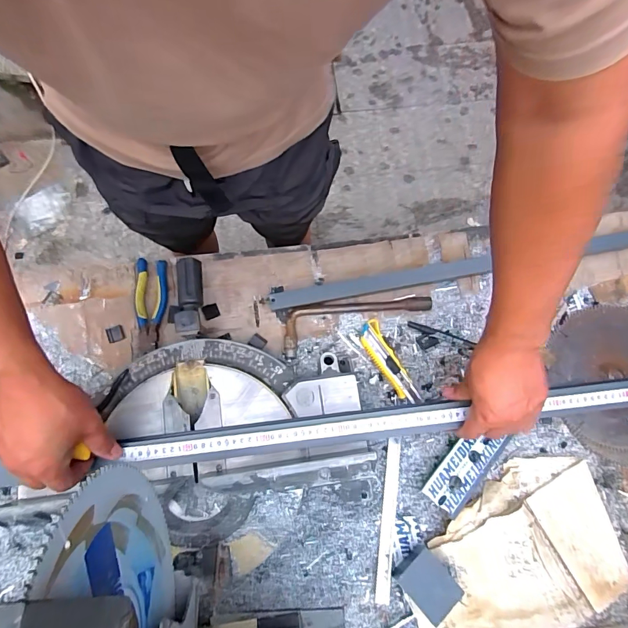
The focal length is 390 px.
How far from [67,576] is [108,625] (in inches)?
1.61

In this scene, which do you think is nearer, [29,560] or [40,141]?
[29,560]

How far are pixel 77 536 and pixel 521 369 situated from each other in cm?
44.6

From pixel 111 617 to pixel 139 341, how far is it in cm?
44.6

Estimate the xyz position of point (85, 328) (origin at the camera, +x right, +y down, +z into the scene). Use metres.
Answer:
(-0.380, 0.025, 0.649)

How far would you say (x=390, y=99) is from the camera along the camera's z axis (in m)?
1.649

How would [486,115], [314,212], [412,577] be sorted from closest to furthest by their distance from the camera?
[412,577], [314,212], [486,115]

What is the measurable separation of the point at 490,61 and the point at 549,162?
1804 millimetres

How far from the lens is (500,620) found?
0.550 metres

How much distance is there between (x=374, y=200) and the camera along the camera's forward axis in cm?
147.5

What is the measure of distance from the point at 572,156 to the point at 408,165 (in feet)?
4.427

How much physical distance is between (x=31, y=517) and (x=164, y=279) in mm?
370

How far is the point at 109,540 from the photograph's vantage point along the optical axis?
0.922ft

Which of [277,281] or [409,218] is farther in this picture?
[409,218]

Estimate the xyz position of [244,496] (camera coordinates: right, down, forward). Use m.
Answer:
(-0.089, 0.234, 0.495)

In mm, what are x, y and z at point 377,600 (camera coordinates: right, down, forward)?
(92, 414, 554)

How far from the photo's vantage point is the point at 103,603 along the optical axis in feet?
0.768

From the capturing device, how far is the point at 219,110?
1.208 ft

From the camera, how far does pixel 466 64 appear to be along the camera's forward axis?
5.696 ft

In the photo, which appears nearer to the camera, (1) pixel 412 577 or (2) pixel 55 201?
(1) pixel 412 577

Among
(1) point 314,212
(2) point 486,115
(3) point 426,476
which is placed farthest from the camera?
(2) point 486,115

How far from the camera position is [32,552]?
0.554 meters

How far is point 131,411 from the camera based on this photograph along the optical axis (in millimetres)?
540
